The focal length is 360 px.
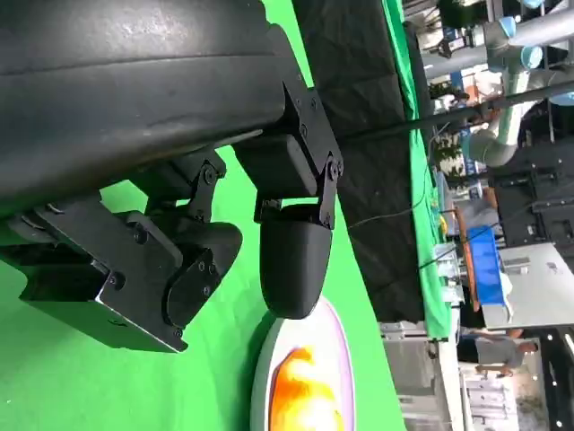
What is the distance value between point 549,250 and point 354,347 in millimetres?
1550

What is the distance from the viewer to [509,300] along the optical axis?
140.4cm

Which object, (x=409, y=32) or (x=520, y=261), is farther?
(x=520, y=261)

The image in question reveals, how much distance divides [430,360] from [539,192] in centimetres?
158.8

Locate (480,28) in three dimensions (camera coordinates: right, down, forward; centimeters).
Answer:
(75.2, -75.6, 139.3)

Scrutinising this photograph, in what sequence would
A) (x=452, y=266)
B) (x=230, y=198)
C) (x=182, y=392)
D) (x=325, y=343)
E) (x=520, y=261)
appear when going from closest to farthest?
1. (x=182, y=392)
2. (x=230, y=198)
3. (x=325, y=343)
4. (x=452, y=266)
5. (x=520, y=261)

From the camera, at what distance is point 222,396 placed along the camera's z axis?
0.774ft

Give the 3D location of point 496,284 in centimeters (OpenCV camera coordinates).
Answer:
(62.4, 20.6, 106.8)

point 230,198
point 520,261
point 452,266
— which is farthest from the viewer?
point 520,261

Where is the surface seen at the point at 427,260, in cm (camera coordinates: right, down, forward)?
(39.1, 12.7, 101.8)

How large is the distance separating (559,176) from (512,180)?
25.2 centimetres

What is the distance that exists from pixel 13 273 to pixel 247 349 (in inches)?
6.83

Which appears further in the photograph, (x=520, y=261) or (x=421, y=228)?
(x=520, y=261)

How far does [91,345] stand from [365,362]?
46.1cm

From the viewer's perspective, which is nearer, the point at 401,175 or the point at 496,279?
the point at 401,175

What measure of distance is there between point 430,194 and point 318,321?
2.975 feet

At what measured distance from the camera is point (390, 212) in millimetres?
991

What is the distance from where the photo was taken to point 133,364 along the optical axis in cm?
17.9

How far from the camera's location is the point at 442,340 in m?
1.117

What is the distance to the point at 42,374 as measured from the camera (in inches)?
5.54

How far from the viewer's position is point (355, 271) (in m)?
0.579

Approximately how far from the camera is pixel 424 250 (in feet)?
3.308

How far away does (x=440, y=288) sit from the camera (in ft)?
3.433
